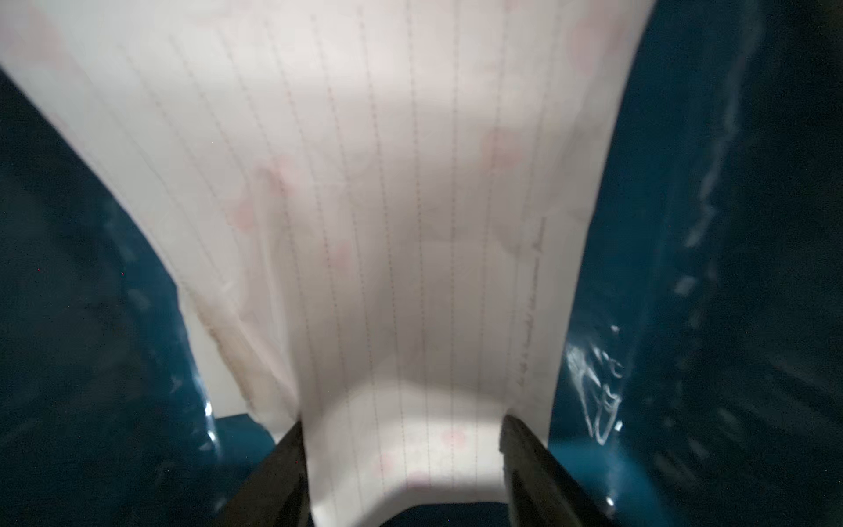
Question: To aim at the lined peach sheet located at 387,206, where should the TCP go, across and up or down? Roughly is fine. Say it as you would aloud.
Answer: left zero inches, up three inches

